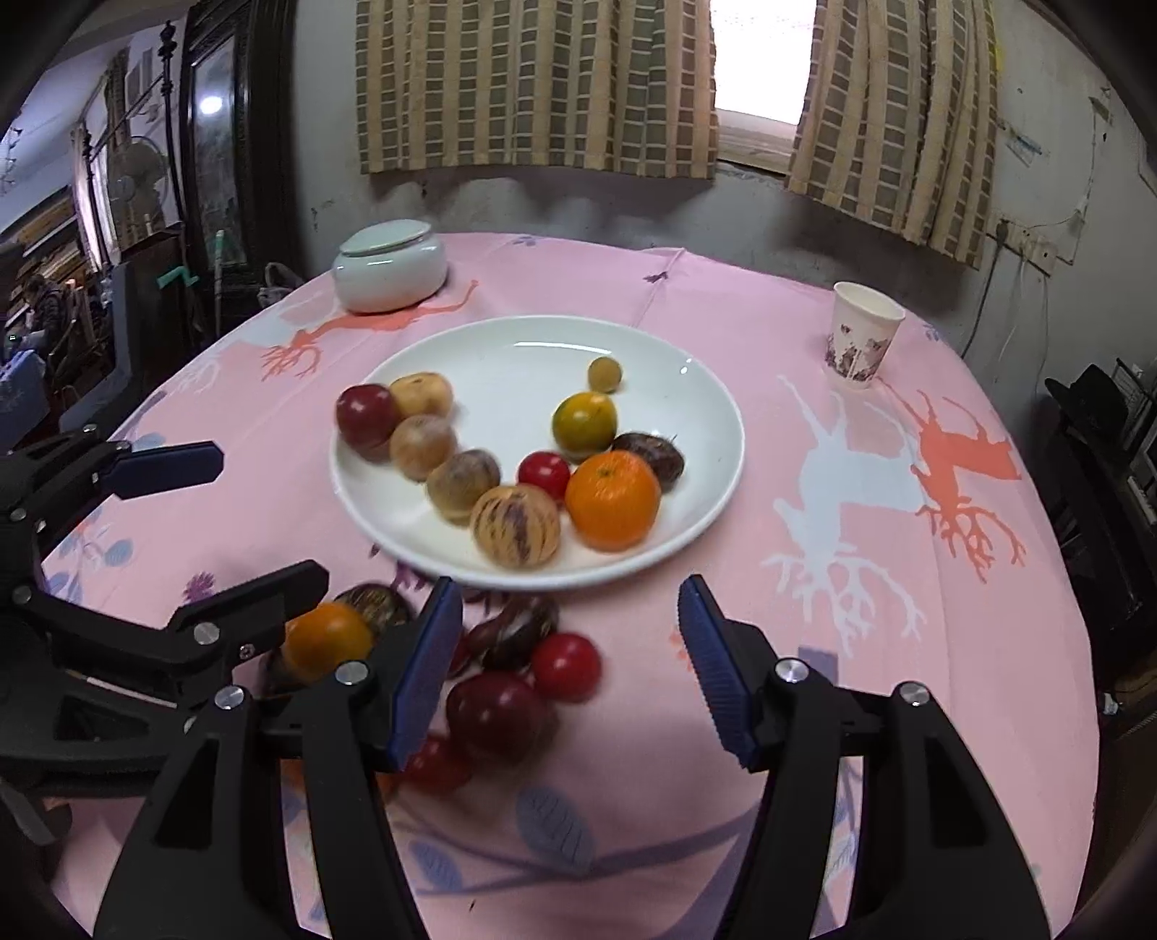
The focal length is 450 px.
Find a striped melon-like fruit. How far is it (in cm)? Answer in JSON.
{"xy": [515, 526], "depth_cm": 19.1}
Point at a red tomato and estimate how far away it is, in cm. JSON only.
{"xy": [564, 664], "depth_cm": 16.4}
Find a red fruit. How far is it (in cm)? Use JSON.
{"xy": [440, 768], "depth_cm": 13.6}
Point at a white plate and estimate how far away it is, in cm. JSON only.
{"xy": [512, 370], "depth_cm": 34.5}
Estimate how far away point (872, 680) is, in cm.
17.0
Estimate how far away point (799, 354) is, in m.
0.382
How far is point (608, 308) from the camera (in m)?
0.426
